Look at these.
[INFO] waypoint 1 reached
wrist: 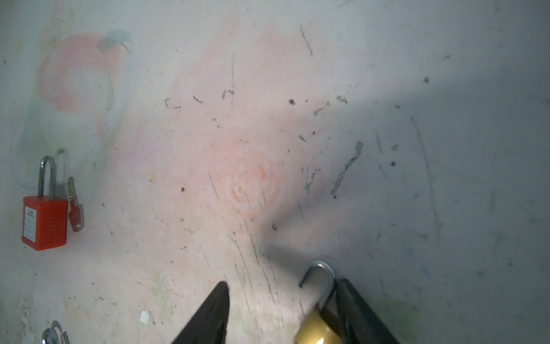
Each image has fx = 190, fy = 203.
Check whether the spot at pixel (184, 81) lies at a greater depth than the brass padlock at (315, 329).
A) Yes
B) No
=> A
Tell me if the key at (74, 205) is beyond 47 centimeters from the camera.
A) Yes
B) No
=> B
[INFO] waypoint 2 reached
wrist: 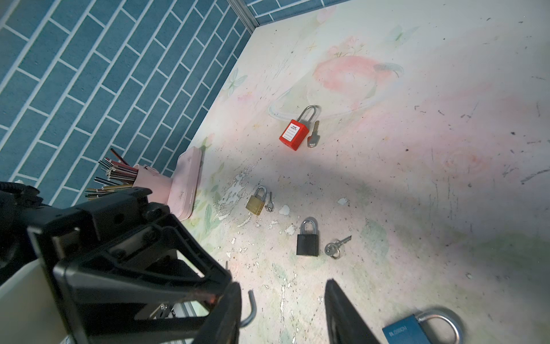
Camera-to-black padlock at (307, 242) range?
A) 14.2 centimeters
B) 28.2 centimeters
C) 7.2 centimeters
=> B
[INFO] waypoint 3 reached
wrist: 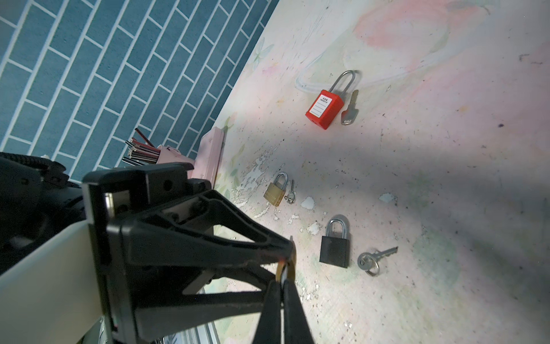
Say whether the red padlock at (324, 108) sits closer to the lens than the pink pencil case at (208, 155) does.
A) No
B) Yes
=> B
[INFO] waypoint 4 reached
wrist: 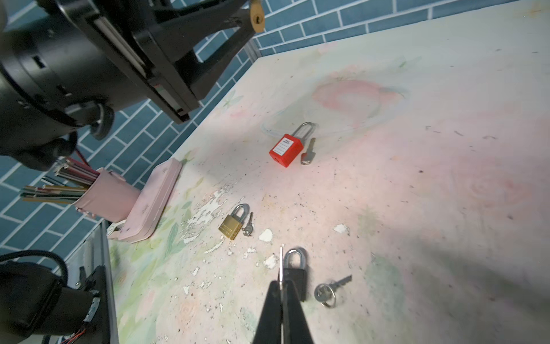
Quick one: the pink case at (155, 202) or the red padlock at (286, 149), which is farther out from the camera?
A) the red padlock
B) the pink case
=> B
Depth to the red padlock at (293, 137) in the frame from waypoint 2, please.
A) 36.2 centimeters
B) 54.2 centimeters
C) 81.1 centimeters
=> A
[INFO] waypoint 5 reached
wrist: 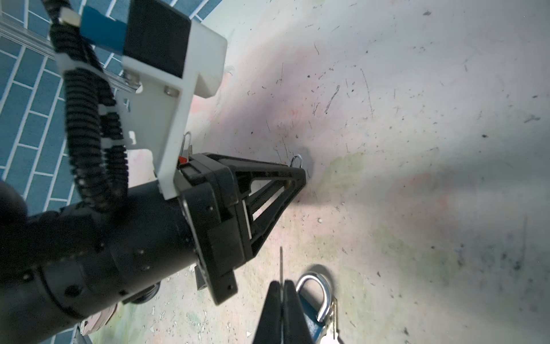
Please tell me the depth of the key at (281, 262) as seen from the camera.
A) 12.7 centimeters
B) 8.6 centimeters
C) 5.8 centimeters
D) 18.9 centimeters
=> D
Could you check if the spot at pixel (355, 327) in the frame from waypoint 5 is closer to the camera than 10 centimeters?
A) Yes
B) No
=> B
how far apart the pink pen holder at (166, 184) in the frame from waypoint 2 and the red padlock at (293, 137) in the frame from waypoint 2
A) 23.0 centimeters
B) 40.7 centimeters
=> B
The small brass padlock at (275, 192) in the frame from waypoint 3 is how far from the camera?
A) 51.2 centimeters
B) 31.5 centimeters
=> B
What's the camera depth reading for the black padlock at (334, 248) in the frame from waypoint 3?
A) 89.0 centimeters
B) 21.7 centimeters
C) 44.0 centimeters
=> B
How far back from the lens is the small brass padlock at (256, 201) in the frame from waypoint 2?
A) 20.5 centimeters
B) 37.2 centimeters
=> B
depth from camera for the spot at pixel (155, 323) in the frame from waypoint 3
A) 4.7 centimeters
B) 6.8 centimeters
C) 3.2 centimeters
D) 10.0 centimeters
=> D
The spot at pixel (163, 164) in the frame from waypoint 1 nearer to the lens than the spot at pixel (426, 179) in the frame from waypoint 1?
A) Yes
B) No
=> B
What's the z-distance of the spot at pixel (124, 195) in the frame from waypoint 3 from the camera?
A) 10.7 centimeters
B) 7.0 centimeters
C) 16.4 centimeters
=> A
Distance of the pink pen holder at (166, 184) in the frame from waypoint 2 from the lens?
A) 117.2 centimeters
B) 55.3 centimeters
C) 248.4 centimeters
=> B
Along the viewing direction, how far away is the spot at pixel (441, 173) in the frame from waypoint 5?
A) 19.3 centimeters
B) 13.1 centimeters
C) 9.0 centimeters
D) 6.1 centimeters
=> B
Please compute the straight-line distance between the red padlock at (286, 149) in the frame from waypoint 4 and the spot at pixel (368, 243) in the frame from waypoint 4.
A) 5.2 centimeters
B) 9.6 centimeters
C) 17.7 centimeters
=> C
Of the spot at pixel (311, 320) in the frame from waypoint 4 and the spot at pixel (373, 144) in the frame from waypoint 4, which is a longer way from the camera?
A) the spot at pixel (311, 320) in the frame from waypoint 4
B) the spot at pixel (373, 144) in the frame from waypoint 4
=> B
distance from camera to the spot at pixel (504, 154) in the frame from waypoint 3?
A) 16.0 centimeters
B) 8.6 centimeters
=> A
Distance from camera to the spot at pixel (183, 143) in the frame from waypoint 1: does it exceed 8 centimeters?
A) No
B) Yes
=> B
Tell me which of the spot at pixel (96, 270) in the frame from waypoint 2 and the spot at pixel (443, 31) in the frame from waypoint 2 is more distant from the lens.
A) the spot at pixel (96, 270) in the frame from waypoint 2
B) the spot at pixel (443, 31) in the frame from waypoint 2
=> B
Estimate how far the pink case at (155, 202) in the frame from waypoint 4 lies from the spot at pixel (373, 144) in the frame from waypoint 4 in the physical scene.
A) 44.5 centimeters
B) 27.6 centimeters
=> A
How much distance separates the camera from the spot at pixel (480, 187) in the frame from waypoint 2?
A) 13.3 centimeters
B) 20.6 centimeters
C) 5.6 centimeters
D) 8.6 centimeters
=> B
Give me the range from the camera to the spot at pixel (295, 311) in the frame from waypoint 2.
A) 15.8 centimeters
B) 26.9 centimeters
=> B
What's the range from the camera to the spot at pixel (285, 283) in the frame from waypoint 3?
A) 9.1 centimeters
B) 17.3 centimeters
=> A
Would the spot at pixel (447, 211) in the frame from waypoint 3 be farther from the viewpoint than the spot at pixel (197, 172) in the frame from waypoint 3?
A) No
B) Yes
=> A
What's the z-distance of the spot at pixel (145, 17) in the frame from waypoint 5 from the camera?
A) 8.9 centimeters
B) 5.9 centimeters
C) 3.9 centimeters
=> A
